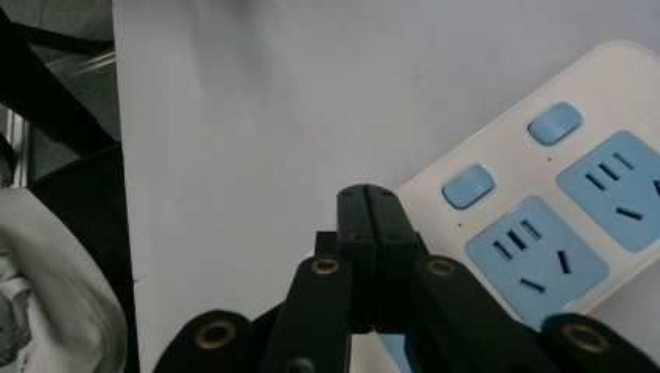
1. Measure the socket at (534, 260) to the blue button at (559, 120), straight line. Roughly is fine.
55 mm
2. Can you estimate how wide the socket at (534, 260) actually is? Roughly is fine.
34 mm
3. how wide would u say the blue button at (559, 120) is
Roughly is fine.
11 mm
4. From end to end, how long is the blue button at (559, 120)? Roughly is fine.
19 mm
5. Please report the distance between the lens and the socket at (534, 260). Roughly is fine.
115 mm
